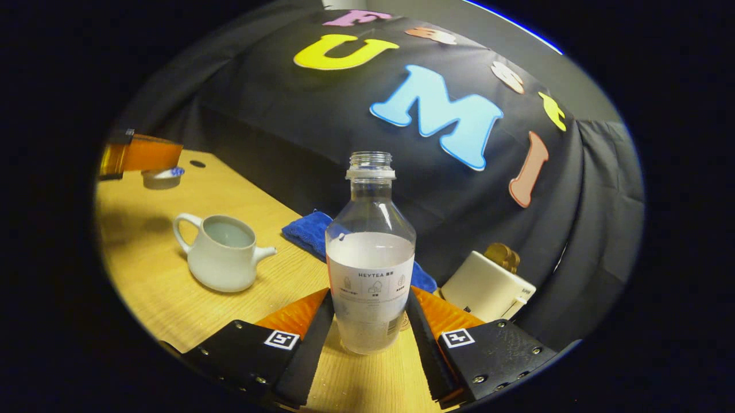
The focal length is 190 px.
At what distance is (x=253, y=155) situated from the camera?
434mm

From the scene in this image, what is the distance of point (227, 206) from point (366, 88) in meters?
0.496

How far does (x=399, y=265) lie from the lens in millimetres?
99

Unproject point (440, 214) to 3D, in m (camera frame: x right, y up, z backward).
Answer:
(0.191, -0.009, -0.460)

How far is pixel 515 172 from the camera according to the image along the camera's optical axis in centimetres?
44.6

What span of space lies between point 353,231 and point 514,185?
2.013 ft

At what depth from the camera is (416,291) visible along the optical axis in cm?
12.8

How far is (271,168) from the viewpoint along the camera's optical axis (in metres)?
0.444

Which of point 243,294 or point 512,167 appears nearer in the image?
point 243,294

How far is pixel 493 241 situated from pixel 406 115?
19.80 inches

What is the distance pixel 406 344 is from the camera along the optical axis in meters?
0.195

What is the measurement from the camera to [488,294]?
0.873 ft

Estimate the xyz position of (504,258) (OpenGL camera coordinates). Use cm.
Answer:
(29.8, -11.7, -30.5)

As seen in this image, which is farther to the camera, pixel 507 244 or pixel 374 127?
pixel 507 244

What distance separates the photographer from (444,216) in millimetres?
461

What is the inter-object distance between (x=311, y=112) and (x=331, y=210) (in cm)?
31.3

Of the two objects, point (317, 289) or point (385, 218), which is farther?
point (317, 289)

